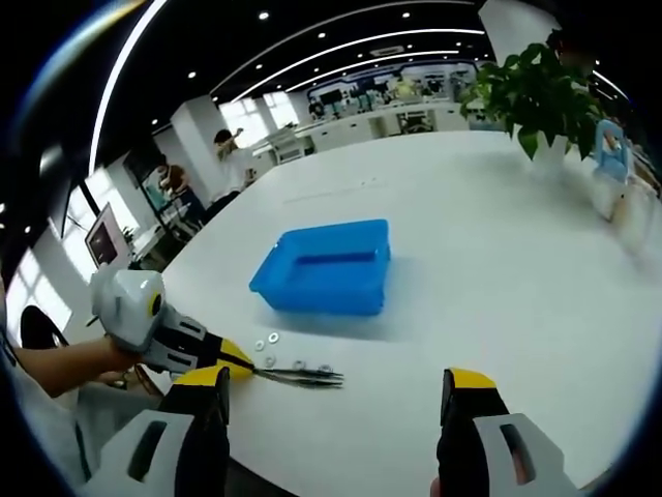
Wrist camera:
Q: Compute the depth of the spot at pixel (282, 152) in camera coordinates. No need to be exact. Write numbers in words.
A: Two hundred seventy-nine centimetres.
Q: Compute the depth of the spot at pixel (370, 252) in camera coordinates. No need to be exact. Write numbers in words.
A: Thirty-two centimetres.
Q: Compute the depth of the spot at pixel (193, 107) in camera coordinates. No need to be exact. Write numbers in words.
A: Two hundred forty-four centimetres.
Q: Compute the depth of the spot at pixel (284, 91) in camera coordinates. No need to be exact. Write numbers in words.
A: Four hundred ninety-eight centimetres.
